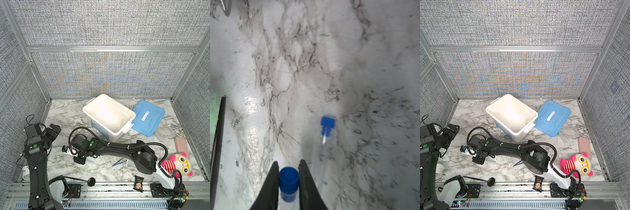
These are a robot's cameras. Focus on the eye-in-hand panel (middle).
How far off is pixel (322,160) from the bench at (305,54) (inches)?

Around 5.1 in

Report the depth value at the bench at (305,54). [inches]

Around 6.3 in

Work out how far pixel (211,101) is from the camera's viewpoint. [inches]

Around 5.3 in

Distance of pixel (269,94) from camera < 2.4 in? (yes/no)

No

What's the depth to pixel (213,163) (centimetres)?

Around 12.5 cm

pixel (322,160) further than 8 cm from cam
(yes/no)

Yes

